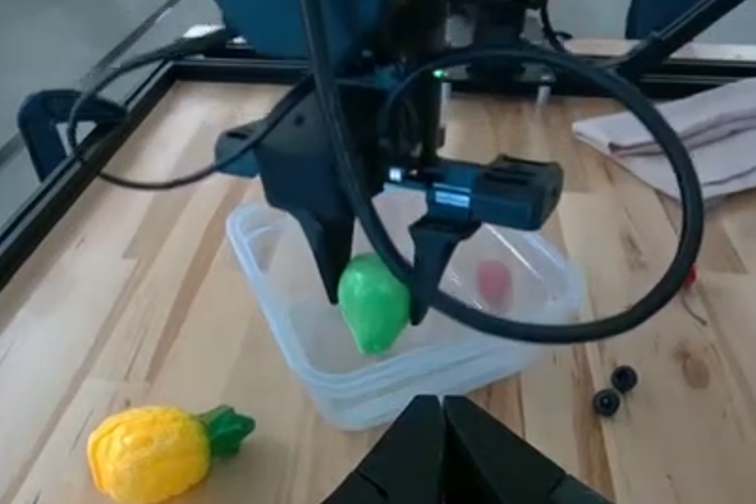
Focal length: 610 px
Q: Is the yellow pineapple narrow enough to fit between gripper fingers that open to 0.09 meters? (yes/no)
A: Yes.
Q: Across the image, toward the yellow pineapple, which way does the green pear-shaped fruit seen at x=375, y=303 need to go? Left or right?
A: Left.
Q: Should the yellow pineapple go down or up in the frame in order to reach the green pear-shaped fruit seen at x=375, y=303?
A: Up.
